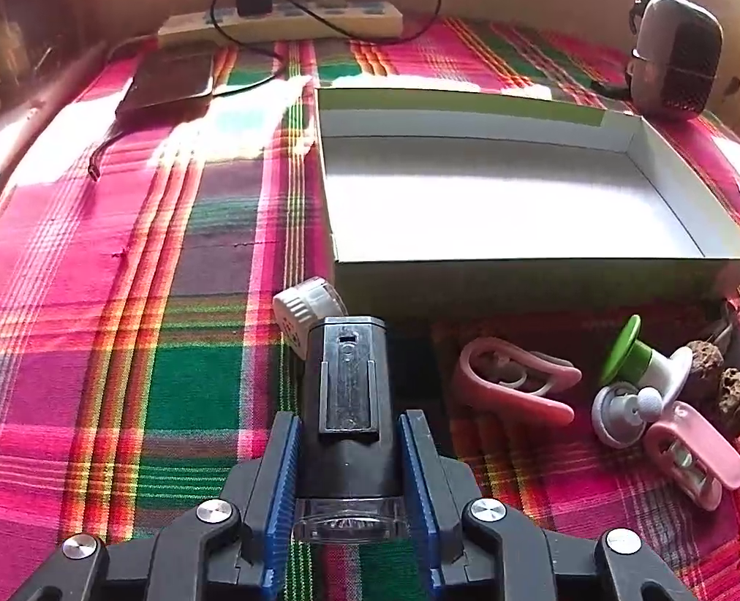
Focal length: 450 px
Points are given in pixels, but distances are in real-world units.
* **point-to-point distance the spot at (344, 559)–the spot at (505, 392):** 8 centimeters.
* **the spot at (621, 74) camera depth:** 45 centimeters.
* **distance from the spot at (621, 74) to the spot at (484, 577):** 59 centimeters.
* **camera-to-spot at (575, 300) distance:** 19 centimeters.
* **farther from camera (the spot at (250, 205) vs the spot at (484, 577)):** The spot at (250, 205).
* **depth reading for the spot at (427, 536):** 7 centimeters.
